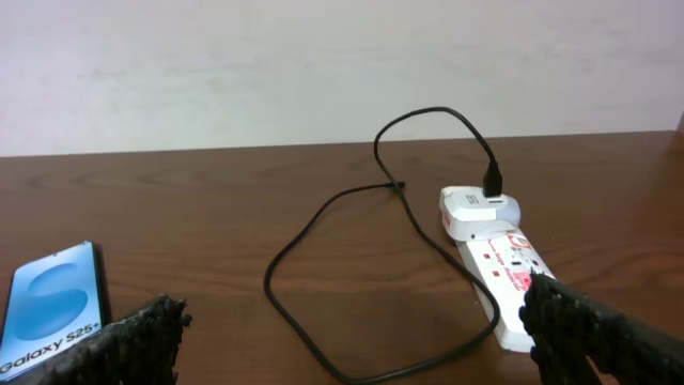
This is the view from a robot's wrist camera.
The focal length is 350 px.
> With respect to the TCP, which is closer, the white adapter at 481,218 or the phone?
The white adapter.
